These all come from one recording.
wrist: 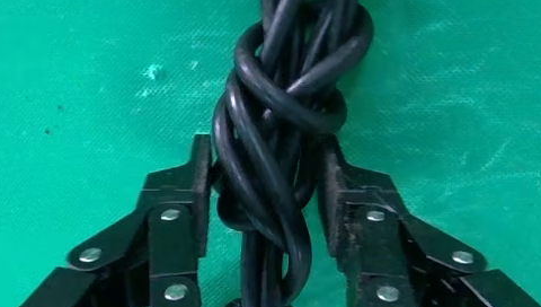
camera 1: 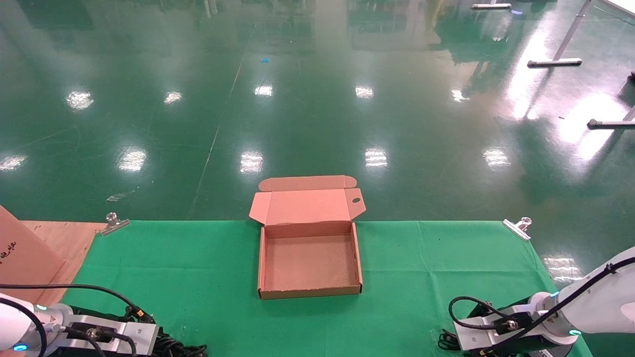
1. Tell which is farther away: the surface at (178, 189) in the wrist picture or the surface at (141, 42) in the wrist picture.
the surface at (141, 42) in the wrist picture
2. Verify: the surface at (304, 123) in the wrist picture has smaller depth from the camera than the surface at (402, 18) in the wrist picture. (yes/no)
yes
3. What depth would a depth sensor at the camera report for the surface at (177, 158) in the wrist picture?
approximately 18.7 cm
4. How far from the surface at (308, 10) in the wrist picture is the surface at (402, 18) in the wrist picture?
approximately 3.9 cm
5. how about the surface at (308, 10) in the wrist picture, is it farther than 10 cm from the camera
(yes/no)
yes
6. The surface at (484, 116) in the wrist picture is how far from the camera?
approximately 17.0 cm
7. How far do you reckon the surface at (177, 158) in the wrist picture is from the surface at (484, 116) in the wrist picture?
approximately 11.0 cm
